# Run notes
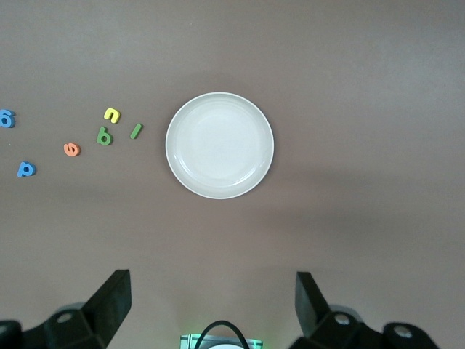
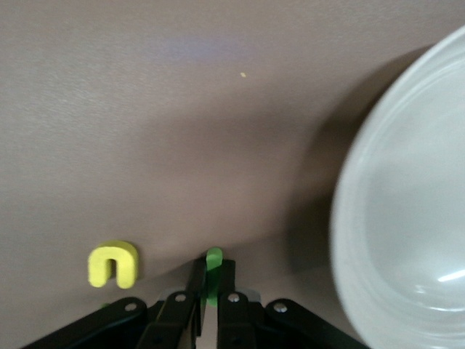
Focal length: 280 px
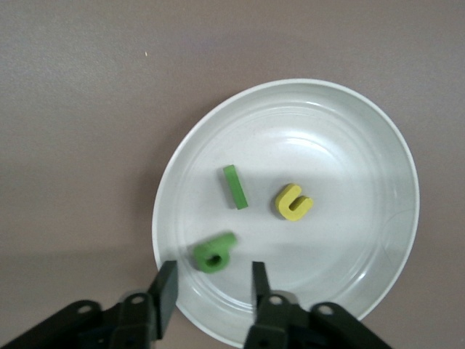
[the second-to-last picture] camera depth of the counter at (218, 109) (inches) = 6
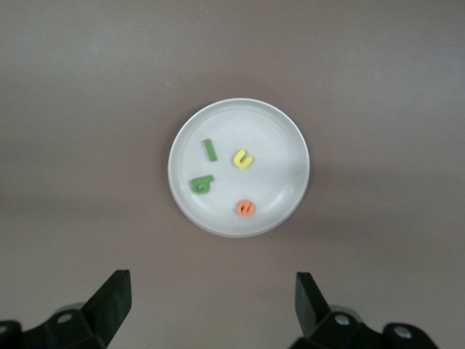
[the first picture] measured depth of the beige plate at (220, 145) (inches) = 21
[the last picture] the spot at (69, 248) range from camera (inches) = 17
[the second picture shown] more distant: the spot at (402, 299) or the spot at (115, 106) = spot at (402, 299)
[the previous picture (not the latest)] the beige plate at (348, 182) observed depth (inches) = 9
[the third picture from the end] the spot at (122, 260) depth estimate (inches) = 6
